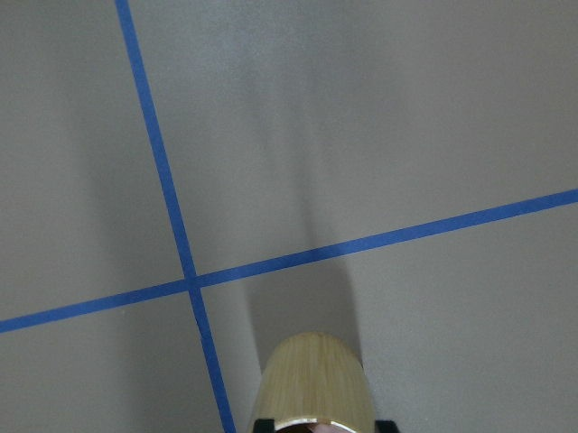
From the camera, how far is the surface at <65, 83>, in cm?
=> 33.2 cm
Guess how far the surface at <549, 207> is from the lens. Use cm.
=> 31.8 cm
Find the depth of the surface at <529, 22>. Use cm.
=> 30.8 cm
